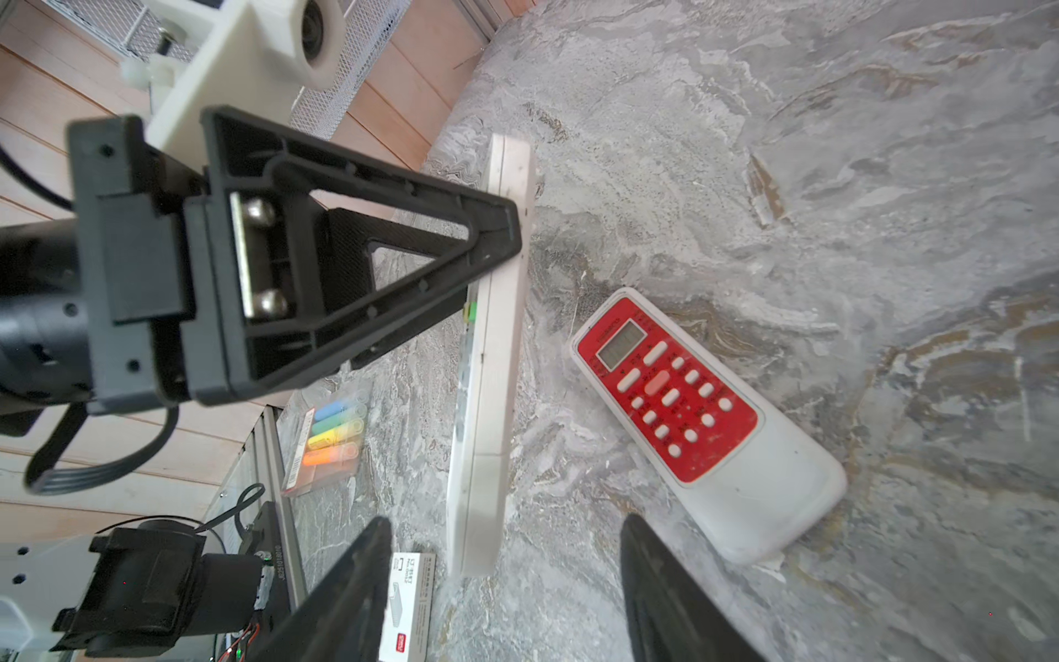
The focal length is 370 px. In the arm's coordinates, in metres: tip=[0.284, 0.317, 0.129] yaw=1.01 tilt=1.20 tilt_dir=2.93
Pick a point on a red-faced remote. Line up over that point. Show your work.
Red-faced remote: at (687, 413)
Where the gripper would land: (668, 561)
Error right in the image: about 0.029 m
Error up in the image: about 0.052 m
Image right, in the arm's axes = (cos(yaw), sin(yaw)) = (cos(1.01), sin(1.01)) = (0.532, 0.847)
Image up, in the arm's axes = (-sin(yaw), cos(yaw)) = (-0.847, 0.532)
Move = error right * image right + error up * image up = 0.029 * (0.532, 0.847) + 0.052 * (-0.847, 0.532) = (-0.029, 0.052) m
New position = tip + move = (0.284, 0.317) + (-0.029, 0.052) = (0.255, 0.369) m
Length of the move = sqrt((-0.029)^2 + 0.052^2) = 0.060 m
Lined up before the move (within 0.02 m)? 0.060 >= 0.02, so no
